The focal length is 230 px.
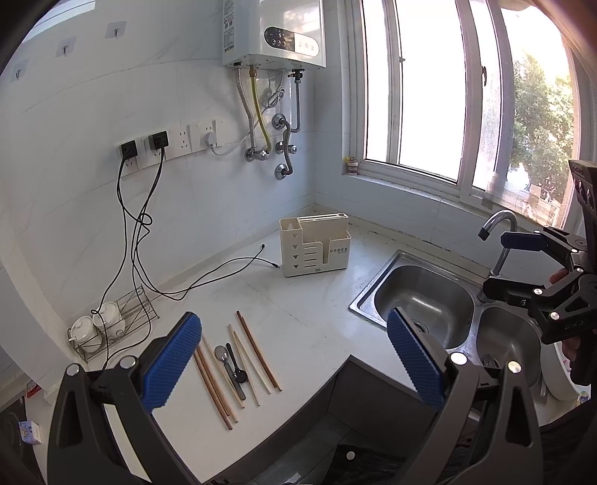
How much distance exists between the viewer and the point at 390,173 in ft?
2.798

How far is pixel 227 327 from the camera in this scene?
1.846 ft

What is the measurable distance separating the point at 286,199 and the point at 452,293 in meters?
0.763

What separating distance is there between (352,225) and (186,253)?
2.277 feet

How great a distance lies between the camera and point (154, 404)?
59 millimetres

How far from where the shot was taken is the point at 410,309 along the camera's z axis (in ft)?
2.484

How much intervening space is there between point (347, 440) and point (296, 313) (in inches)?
31.20

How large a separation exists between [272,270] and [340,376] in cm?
40.4

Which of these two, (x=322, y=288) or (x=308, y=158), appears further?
(x=308, y=158)

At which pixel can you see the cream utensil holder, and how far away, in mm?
[315, 244], 672 mm

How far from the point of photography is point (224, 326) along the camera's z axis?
0.565 meters

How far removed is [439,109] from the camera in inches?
24.69

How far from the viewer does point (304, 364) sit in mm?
470

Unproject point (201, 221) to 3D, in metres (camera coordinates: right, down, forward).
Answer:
(-0.308, -0.094, 0.708)

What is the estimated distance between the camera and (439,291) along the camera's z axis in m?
0.707

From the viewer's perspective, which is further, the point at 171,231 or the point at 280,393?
the point at 171,231

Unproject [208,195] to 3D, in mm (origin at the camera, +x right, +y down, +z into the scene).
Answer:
(-280, -178, 691)
